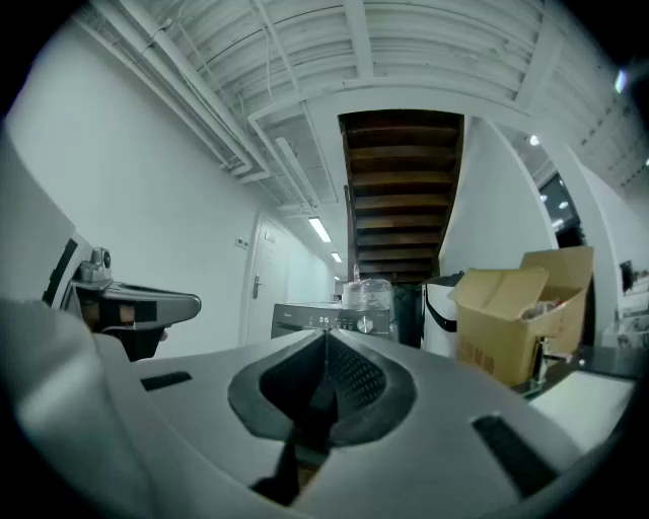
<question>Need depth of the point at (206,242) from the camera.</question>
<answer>About 1.31 m</answer>
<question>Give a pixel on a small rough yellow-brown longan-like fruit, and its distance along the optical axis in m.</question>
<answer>No small rough yellow-brown longan-like fruit in view</answer>
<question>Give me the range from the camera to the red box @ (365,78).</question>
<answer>Not found</answer>
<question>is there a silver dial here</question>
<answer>Yep</answer>
